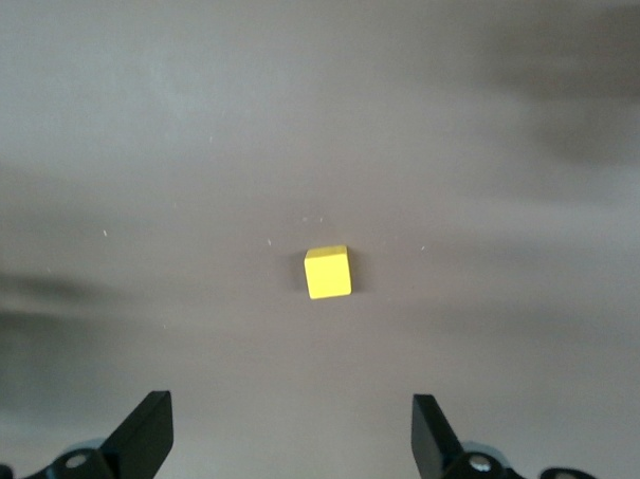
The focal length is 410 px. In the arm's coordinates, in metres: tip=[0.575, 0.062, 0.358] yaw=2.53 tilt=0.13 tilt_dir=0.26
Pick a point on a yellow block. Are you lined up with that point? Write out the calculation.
Yellow block: pixel (326, 264)
Spot straight below the gripper: (336, 240)
Error right in the image ≈ -0.010 m
Error up in the image ≈ -0.019 m
Image right, in the arm's axes = (cos(yaw), sin(yaw)) = (cos(2.53), sin(2.53)) = (-0.819, 0.574)
Image up, in the arm's axes = (-sin(yaw), cos(yaw)) = (-0.574, -0.819)
Move = error right × image right + error up × image up = -0.010 × (-0.819, 0.574) + (-0.019) × (-0.574, -0.819) = (0.019, 0.010) m
Target = tip + move = (0.575, 0.062) + (0.019, 0.010) = (0.594, 0.072) m
Distance to move = √(0.019² + 0.010²) = 0.021 m
Lined up (within 0.02 m)? 0.021 ≥ 0.02, so no
